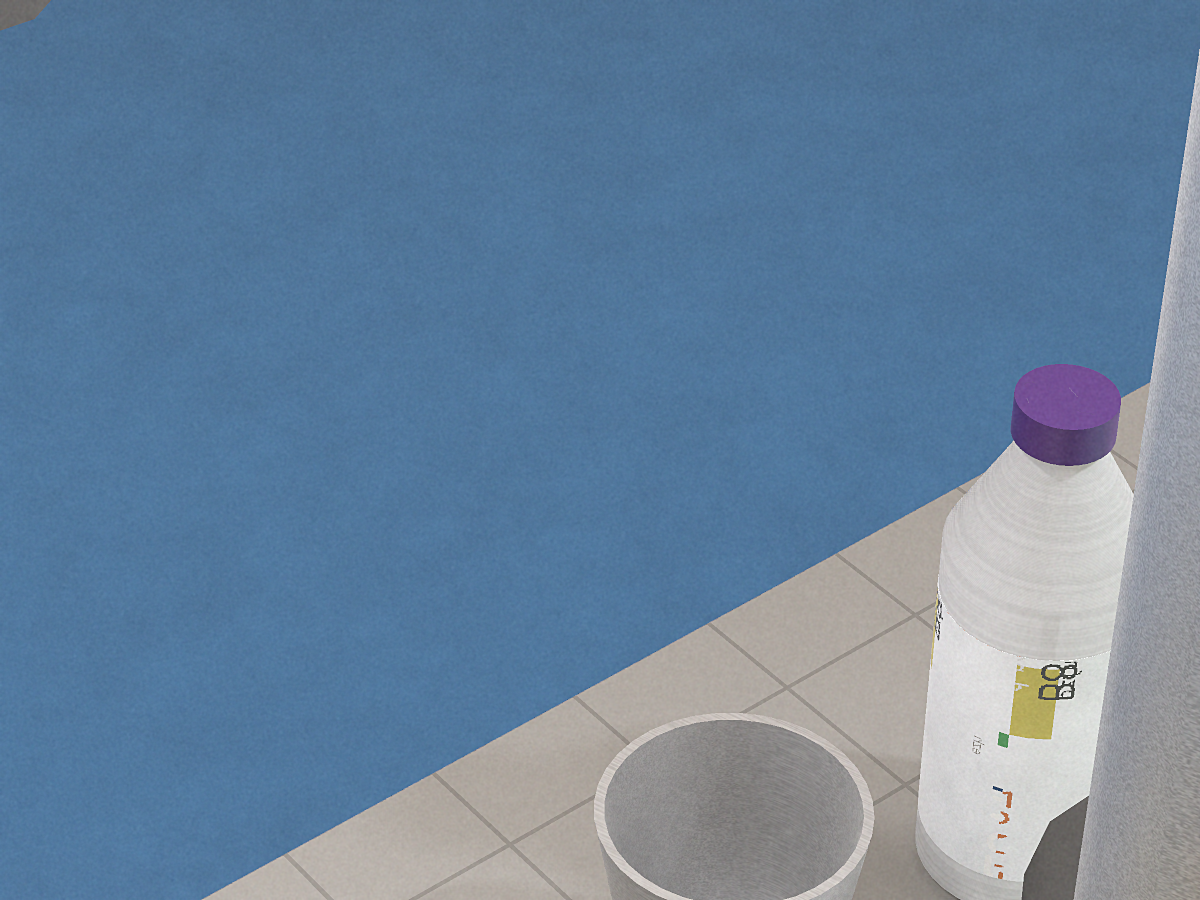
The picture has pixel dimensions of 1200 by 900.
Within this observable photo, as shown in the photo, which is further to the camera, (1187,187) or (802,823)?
(802,823)

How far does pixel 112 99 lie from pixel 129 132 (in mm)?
47

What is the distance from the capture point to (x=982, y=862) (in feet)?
3.365

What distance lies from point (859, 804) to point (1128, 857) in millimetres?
261

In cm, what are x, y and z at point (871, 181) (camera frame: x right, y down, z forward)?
(19.7, -19.5, 243.4)

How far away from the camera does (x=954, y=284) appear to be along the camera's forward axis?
2.338 metres

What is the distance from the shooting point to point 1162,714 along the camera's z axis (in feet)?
2.243

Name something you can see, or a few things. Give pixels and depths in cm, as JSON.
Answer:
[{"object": "bottle", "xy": [1023, 636], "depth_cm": 96.4}]

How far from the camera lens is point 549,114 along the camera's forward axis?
8.202ft

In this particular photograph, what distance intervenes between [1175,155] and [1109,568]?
1550 millimetres

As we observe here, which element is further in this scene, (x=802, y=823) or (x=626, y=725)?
(x=626, y=725)

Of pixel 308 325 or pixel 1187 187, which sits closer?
pixel 1187 187

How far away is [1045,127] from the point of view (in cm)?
249.0

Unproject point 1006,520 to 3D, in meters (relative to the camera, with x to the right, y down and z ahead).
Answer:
(0.116, 0.020, 0.957)

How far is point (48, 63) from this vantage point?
2.551 meters

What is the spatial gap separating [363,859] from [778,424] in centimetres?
118.6

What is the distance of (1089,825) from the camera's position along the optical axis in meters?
0.732

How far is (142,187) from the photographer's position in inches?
95.43
